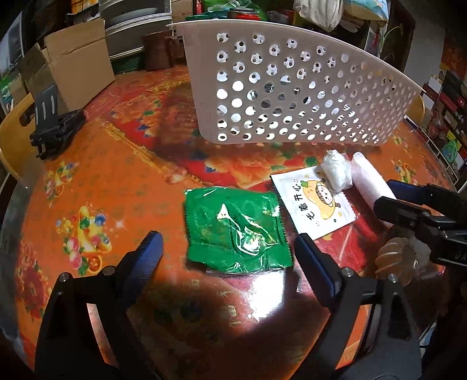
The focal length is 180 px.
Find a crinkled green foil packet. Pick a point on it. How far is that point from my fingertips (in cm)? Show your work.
Where the fingertips would meet: pixel (228, 231), depth ~ 13.1 cm
Crinkled green foil packet: pixel (236, 231), depth ~ 11.6 cm
Ahead = object depth - fingertip depth = 11.6 - 13.1 = -1.5 cm
Right of the fingertips ~ 0.6 cm
Down from the fingertips ~ -0.4 cm
Distance = sqrt(ahead**2 + right**2 + down**2) = sqrt((-1.5)**2 + 0.6**2 + (-0.4)**2) = 1.7 cm
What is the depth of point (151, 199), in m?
0.146
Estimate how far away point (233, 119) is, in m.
0.147
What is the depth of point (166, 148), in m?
0.186
